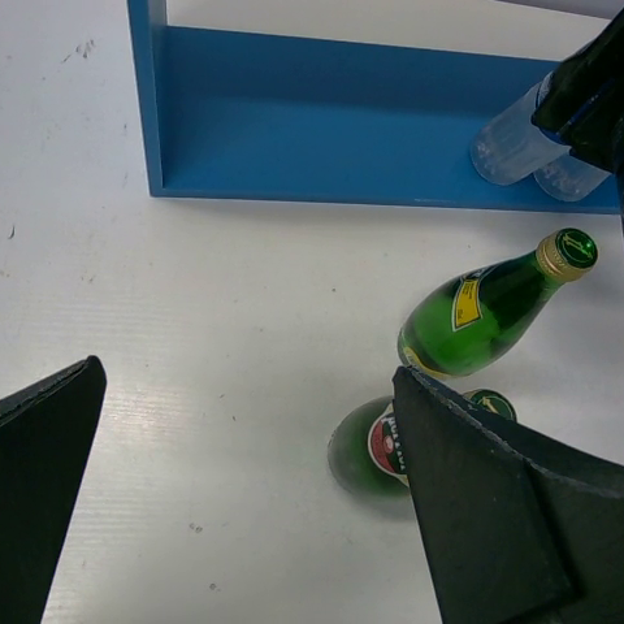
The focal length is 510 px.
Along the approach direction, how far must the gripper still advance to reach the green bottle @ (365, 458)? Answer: 0.050 meters.
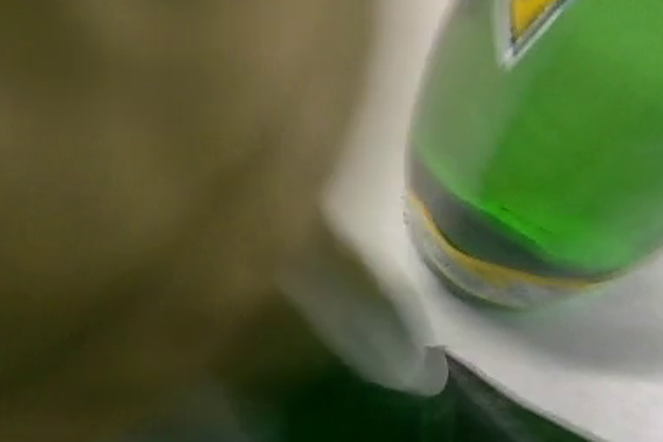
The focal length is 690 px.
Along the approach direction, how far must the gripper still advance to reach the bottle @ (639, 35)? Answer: 0.008 meters.
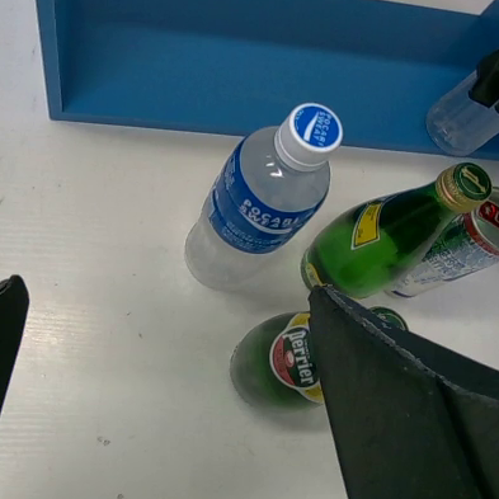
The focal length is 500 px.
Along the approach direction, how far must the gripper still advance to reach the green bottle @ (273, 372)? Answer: 0.053 meters.
